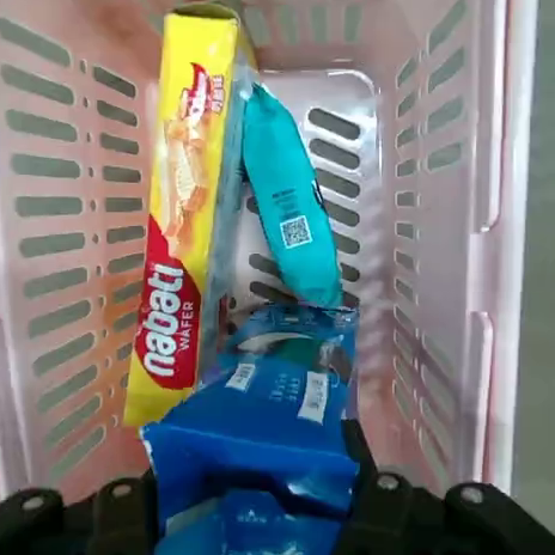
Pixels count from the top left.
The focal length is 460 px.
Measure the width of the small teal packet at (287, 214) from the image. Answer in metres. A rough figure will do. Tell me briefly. Somewhere near 0.04 meters.
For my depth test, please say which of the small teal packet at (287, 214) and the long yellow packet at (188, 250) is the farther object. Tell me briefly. the small teal packet
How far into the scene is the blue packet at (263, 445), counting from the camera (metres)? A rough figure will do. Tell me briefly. Its depth is about 0.12 meters.
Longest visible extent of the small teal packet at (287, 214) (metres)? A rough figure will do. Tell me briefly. 0.12 meters.
